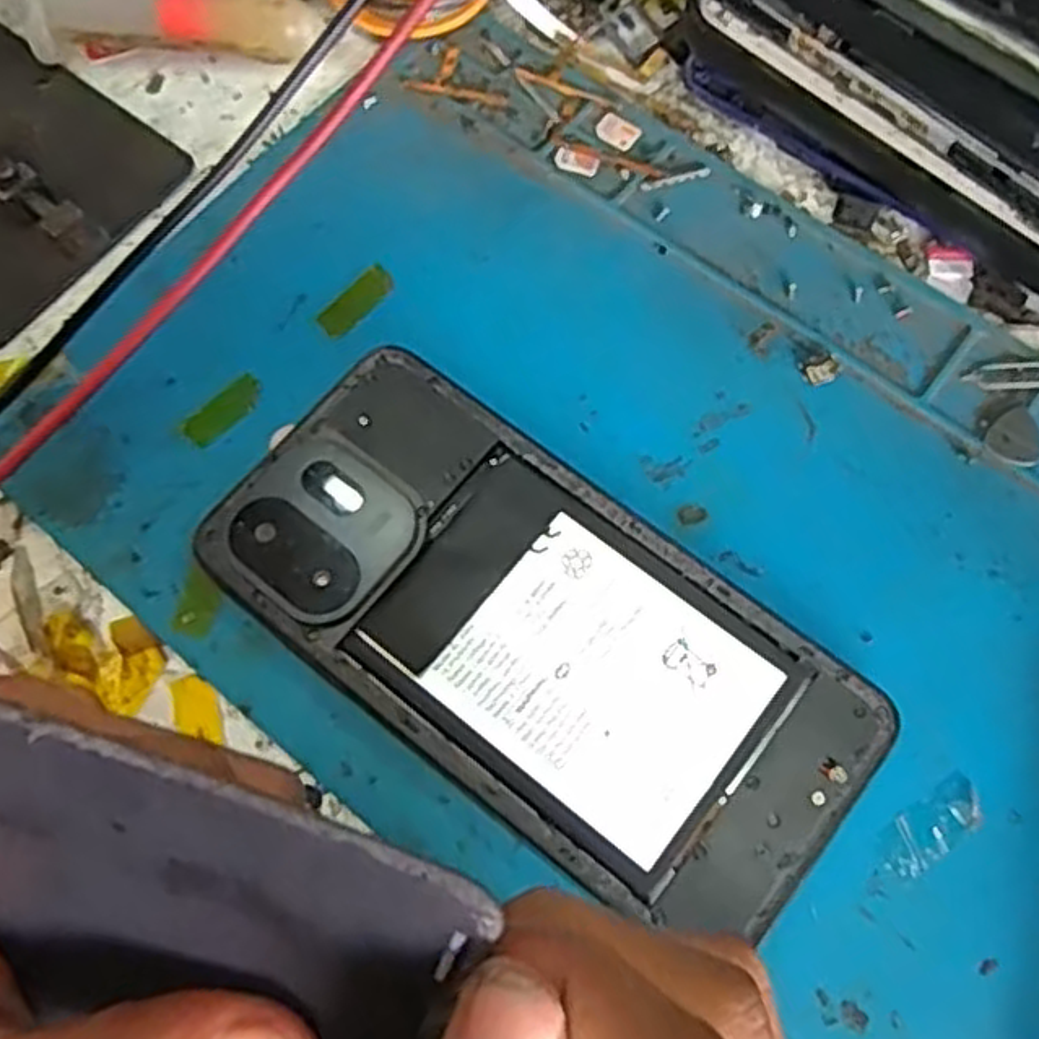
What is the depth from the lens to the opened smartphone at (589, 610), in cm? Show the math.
Opposite edges: (266, 454), (819, 852)
True span parallel to the image plane ~ 16.2 cm
Span in pixels = sqrt((819 - 266)**2 + (852 - 454)**2) = 681 px
Focal length ~ 970 px
Distance from the camera = focal length * true span / span in pixels = 970 * 16.2 / 681 = 23.1 cm
